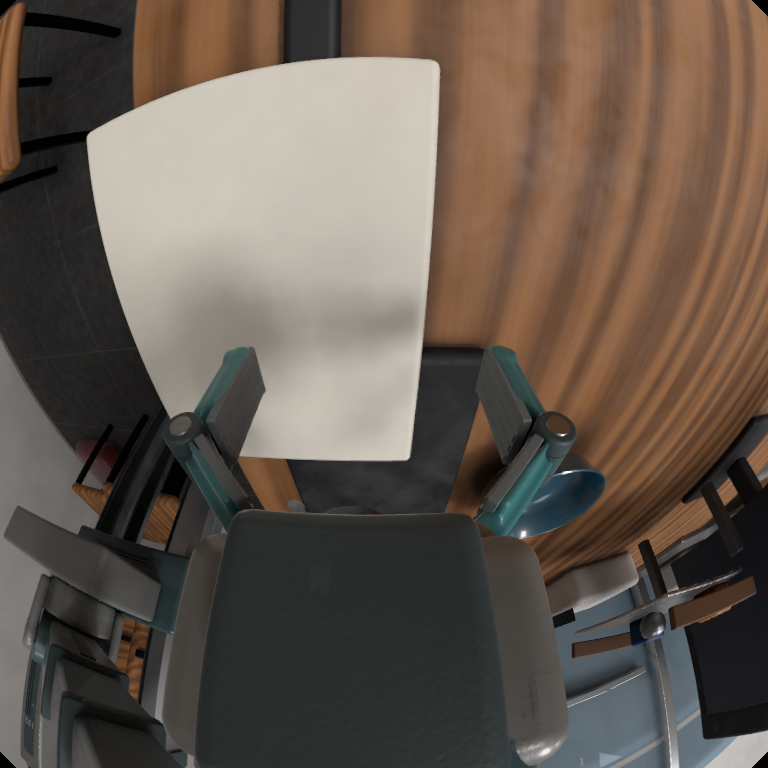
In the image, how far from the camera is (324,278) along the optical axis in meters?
0.166

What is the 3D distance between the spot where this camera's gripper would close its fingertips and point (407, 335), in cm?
6.1

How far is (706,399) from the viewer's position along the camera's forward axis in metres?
0.277

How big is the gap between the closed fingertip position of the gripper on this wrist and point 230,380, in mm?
58

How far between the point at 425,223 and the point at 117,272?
0.196 m

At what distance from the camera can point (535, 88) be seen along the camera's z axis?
111 mm

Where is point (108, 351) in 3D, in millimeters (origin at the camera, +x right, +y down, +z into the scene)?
(-1255, -148, 1077)

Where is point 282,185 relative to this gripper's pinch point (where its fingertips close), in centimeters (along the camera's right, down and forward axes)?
(-4.4, -9.1, -0.3)

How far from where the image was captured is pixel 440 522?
0.115 ft

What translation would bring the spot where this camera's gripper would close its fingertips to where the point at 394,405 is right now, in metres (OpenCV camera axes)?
(0.014, 0.022, 0.089)

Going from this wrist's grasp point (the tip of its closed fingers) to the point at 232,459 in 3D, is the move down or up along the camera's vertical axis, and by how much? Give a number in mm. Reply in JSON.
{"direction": "down", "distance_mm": 35}

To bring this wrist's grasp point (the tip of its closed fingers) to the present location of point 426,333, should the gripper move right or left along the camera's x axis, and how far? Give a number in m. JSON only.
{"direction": "right", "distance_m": 0.036}

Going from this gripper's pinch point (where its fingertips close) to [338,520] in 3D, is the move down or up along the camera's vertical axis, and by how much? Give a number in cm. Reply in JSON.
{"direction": "down", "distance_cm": 2.3}

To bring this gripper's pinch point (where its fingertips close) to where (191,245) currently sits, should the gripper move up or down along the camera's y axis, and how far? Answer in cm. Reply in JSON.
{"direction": "up", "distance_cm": 7.1}

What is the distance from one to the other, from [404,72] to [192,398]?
0.252m

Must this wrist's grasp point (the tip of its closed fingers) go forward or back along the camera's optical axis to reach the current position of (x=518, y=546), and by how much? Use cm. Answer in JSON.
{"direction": "back", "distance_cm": 8.4}

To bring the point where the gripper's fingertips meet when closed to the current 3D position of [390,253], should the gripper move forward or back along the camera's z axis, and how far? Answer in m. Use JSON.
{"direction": "forward", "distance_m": 0.022}

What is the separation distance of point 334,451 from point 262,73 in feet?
0.856

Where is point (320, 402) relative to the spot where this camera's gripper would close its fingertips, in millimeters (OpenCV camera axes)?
(-38, 20, 86)

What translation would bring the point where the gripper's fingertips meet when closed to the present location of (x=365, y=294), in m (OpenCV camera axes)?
(-0.004, -0.042, 0.037)
